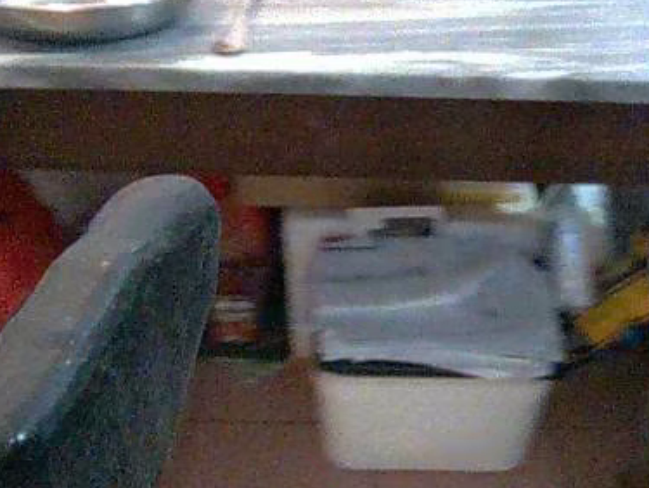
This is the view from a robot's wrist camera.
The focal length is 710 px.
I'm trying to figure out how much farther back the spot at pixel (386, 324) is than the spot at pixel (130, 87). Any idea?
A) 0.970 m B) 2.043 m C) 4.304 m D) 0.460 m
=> D) 0.460 m
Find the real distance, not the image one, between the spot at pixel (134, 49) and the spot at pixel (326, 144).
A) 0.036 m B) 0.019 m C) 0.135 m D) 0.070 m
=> C) 0.135 m
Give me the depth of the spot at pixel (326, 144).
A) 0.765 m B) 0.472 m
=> B) 0.472 m
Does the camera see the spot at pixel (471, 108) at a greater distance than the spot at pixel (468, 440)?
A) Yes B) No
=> B) No
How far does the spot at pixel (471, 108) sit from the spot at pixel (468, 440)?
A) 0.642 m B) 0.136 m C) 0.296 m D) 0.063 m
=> A) 0.642 m
